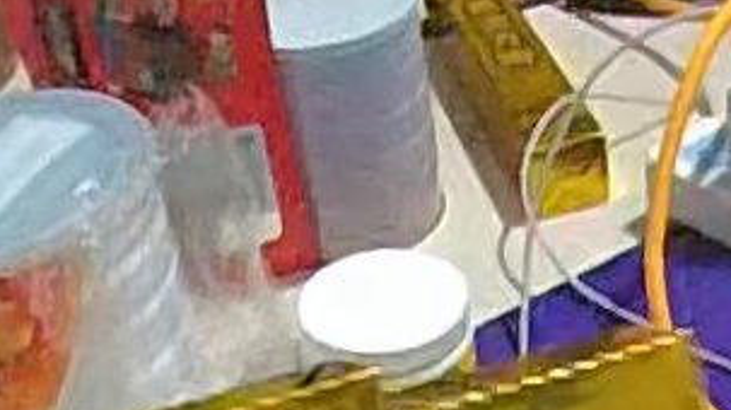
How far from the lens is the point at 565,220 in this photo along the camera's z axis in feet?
2.692

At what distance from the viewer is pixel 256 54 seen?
755mm

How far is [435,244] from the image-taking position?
0.842 metres

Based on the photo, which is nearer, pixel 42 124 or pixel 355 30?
pixel 42 124

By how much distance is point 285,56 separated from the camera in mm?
759

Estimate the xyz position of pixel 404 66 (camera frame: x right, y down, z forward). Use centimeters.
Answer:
(2.0, -7.0, 78.9)

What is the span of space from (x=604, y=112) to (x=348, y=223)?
5.94 inches

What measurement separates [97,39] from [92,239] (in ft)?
0.570

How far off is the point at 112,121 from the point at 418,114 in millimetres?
203

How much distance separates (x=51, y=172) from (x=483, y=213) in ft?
0.937

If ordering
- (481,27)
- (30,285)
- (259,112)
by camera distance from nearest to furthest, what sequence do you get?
(30,285)
(259,112)
(481,27)

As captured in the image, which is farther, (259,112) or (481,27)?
(481,27)

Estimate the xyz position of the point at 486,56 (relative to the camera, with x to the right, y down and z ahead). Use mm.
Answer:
(71, -87, 921)

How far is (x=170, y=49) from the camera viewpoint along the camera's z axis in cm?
76.2

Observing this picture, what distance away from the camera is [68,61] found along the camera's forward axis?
0.770 m

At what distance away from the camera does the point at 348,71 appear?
2.545 ft

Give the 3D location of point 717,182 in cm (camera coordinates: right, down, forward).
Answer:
(17.7, -1.2, 77.5)

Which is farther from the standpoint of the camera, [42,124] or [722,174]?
[722,174]

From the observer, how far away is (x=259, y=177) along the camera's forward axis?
790mm

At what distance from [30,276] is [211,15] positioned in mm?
188

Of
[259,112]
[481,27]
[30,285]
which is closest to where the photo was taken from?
[30,285]

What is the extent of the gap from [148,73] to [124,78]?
0.039 feet

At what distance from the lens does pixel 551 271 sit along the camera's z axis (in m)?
0.763
